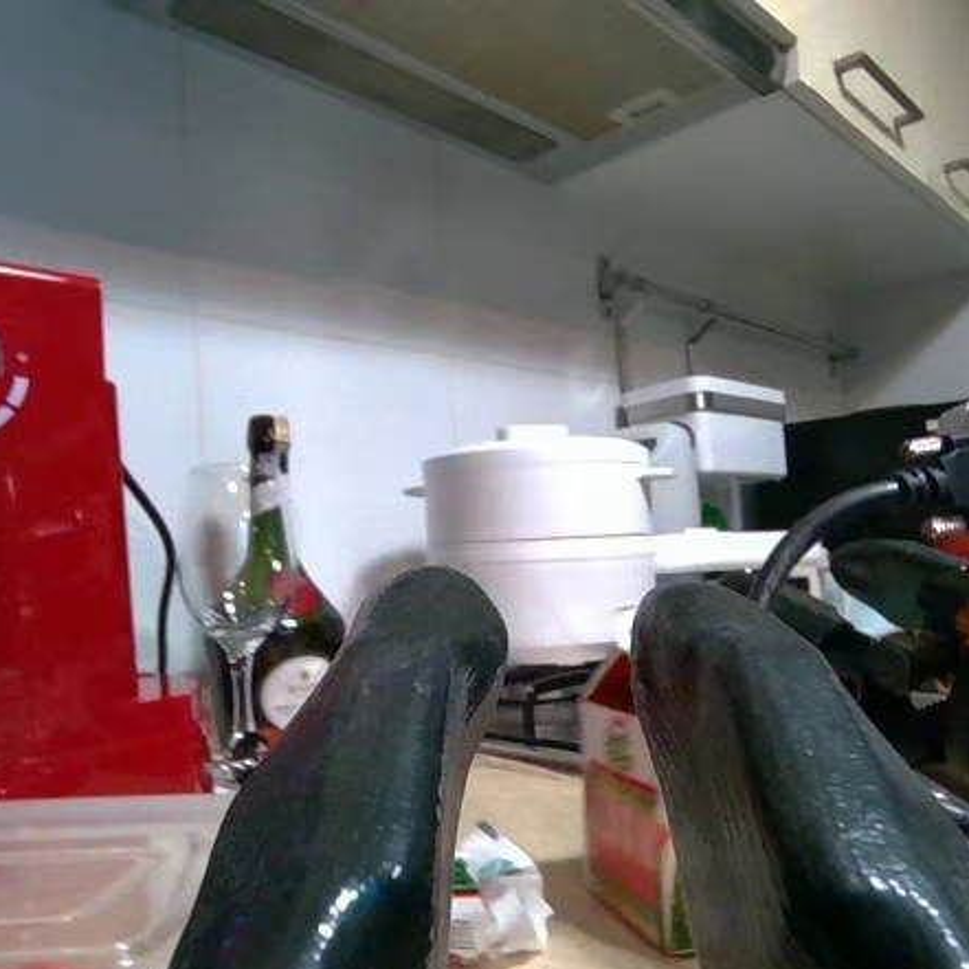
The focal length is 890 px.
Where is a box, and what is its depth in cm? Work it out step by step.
Location: (629, 858)
Opposite edges: (592, 677), (644, 937)
Span in pixels = √((644 - 592)² + (937 - 677)²) = 265 px
True span ≈ 9.0 cm
Distance = focal length · true span / span in pixels = 890 · 9.0 / 265 = 30.2 cm
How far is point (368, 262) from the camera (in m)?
0.866
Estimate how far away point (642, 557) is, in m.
0.727
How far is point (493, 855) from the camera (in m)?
0.293
